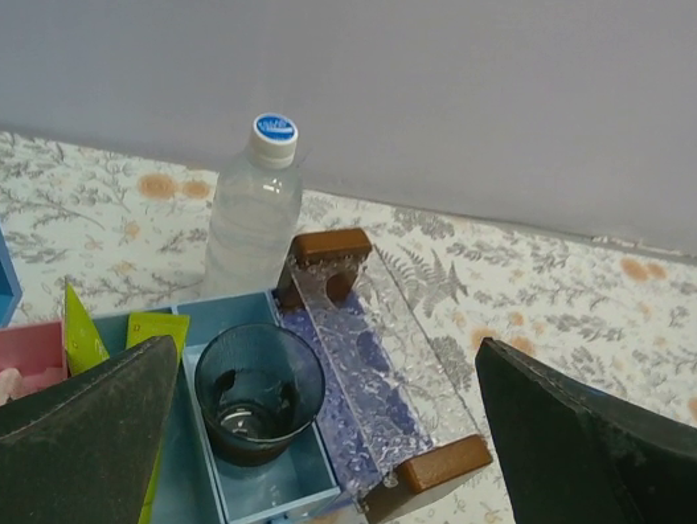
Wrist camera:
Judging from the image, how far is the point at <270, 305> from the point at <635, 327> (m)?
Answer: 0.468
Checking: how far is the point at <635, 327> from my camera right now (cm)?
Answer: 63.1
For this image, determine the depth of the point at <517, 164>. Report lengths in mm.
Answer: 641
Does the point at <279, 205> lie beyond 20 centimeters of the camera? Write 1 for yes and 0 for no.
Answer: 1
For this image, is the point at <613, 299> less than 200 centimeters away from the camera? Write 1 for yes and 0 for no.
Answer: 1
